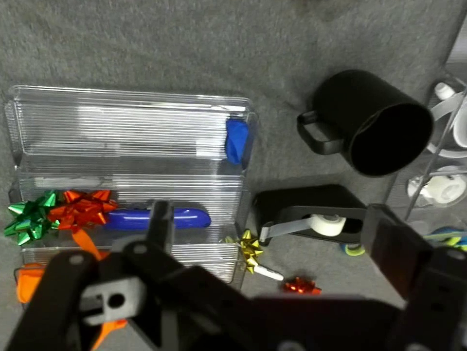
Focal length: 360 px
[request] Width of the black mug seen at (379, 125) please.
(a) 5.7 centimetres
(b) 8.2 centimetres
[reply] (b)
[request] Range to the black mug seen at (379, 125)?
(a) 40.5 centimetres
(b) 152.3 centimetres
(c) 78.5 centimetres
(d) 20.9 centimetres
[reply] (a)
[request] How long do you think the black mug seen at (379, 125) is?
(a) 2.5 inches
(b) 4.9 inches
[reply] (b)
